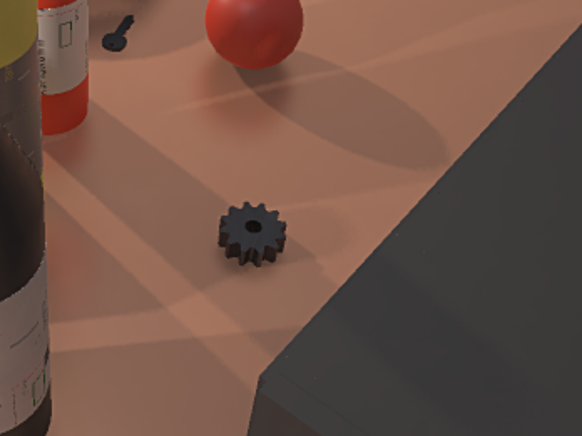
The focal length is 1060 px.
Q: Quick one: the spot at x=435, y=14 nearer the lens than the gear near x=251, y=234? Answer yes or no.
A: no
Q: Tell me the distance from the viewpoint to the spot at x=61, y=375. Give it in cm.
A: Roughly 63.3 centimeters from the viewpoint.
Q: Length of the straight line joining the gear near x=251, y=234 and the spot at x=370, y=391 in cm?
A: That's roughly 33.2 centimeters.
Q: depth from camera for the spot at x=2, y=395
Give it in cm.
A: The spot at x=2, y=395 sits about 53.4 centimeters away.
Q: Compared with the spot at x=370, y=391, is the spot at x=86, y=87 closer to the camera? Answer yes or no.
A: no
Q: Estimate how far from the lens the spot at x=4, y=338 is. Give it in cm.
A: Roughly 50.1 centimeters from the viewpoint.
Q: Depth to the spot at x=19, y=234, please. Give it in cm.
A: About 46.0 centimeters.
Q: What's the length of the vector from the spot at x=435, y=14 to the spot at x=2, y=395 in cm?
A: It comes to 54.5 centimeters.
